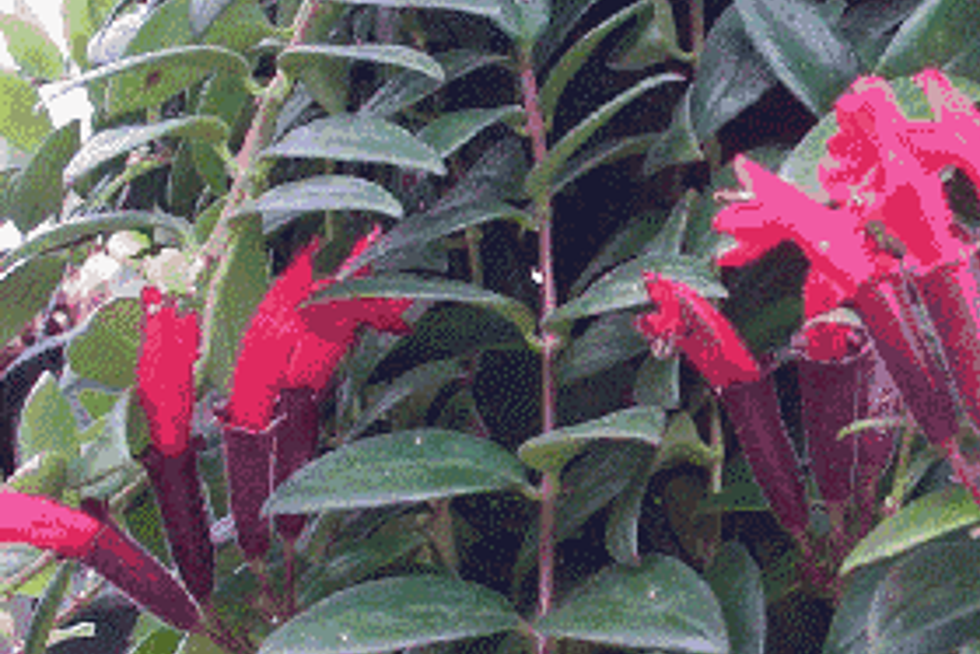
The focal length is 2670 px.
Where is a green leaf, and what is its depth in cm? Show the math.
Position in the image: (386, 620)
Endpoints: (260, 645), (502, 599)
Size in pixels = sqrt((502 - 260)^2 + (645 - 599)^2) = 246 px
Physical size: about 4.4 cm
Distance from the camera = focal length * physical size / size in pixels = 2670 * 4.4 / 246 = 47.8 cm
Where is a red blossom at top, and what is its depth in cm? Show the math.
Position in the image: (887, 176)
Endpoints: (845, 96), (939, 260)
Size in pixels = sqrt((939 - 845)^2 + (260 - 96)^2) = 189 px
Physical size: about 3.0 cm
Distance from the camera = focal length * physical size / size in pixels = 2670 * 3.0 / 189 = 42.4 cm
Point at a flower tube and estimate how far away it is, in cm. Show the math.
Position in the image: (173, 435)
Endpoints: (152, 288), (201, 603)
Size in pixels = sqrt((201 - 152)^2 + (603 - 288)^2) = 319 px
Physical size: about 6.2 cm
Distance from the camera = focal length * physical size / size in pixels = 2670 * 6.2 / 319 = 51.9 cm
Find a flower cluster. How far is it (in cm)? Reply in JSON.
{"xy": [943, 302], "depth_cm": 43.3}
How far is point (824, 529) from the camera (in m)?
0.50
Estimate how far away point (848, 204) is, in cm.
43.5
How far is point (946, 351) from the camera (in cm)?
43.7
